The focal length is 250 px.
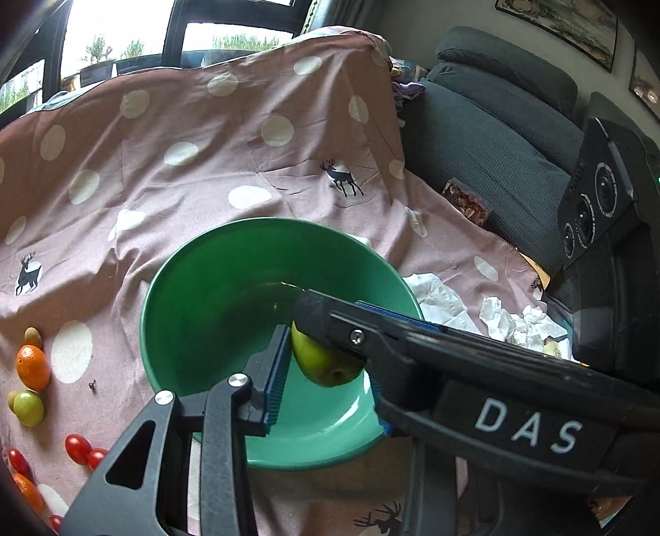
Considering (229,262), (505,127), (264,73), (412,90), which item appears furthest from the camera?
(412,90)

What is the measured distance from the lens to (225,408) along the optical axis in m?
0.06

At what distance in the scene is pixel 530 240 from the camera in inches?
17.87

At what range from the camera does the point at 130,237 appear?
0.22m

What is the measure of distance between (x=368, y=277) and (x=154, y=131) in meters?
0.47

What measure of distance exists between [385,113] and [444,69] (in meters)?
0.47

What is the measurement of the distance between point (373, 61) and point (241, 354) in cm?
65.0

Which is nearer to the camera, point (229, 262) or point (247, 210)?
point (229, 262)

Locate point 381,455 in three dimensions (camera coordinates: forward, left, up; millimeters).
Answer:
(165, -42, -154)

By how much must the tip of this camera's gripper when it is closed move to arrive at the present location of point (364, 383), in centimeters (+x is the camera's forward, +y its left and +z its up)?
(7.1, -2.9, -6.3)

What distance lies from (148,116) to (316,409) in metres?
0.55

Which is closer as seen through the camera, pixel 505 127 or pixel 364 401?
pixel 364 401

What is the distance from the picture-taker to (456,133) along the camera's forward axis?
547 mm

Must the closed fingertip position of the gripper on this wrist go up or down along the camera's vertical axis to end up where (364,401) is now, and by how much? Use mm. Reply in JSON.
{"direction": "down", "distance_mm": 73}

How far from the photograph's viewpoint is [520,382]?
1.45 inches

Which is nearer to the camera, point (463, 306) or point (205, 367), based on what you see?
point (205, 367)

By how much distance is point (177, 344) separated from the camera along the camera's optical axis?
0.17 metres

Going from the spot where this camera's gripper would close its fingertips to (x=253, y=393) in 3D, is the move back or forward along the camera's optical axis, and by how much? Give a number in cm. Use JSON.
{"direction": "back", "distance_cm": 5.8}

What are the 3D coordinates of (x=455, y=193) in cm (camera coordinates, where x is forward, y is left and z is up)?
(50.6, -28.1, 17.3)

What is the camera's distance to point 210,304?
216mm

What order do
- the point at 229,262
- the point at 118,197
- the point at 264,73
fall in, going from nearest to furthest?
the point at 229,262 < the point at 118,197 < the point at 264,73

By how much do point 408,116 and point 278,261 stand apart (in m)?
0.62

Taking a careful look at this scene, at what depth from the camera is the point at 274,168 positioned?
439 millimetres

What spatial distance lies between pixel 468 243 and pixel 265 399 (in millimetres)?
544

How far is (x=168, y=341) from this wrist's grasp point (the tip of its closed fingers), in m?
0.12

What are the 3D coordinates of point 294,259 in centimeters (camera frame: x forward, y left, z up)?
(24.9, 3.6, 1.1)

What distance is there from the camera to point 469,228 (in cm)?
49.9
